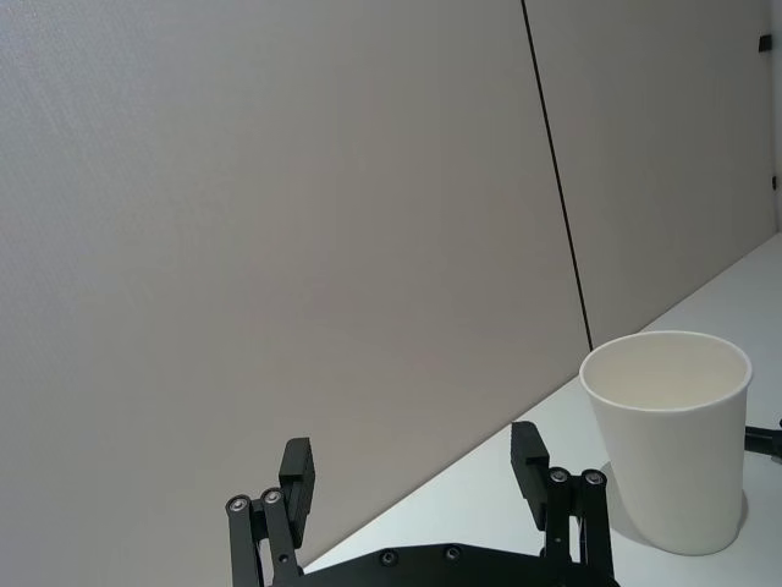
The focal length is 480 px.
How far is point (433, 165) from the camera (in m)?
0.386
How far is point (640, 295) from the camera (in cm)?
55.3
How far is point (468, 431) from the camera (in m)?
0.439
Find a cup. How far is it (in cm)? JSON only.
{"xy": [671, 440], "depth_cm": 24.7}
